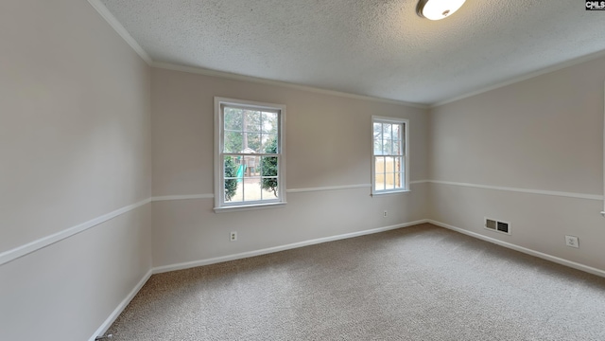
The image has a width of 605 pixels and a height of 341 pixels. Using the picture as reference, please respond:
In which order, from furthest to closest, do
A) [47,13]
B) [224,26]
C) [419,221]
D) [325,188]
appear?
[419,221], [325,188], [224,26], [47,13]

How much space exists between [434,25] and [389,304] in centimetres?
248

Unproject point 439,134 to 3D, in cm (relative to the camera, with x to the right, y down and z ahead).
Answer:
(272, -72, 408)

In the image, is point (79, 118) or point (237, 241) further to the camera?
point (237, 241)

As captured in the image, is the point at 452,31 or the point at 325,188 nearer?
the point at 452,31

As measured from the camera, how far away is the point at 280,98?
301 cm

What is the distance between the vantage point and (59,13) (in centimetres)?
120

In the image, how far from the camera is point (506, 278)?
226cm

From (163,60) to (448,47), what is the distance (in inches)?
123

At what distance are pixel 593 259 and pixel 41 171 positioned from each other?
494 cm

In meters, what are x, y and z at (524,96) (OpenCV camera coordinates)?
(3.09, -1.04, 2.86)

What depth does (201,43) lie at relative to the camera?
2.01m

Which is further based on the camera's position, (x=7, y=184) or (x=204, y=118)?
(x=204, y=118)

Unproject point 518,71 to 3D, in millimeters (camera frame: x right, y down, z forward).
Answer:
(2830, -1294, 2688)

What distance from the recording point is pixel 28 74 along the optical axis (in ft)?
3.37

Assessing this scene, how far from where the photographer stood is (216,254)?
8.79 ft

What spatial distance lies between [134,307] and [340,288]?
1.93 metres

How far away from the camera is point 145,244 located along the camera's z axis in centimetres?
227

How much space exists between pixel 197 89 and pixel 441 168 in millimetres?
4436

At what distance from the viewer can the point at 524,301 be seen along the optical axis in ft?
6.14

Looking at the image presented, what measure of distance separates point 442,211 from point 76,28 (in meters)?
5.29

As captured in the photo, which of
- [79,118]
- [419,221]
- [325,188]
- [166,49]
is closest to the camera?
[79,118]

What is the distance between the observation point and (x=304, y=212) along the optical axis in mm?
3203
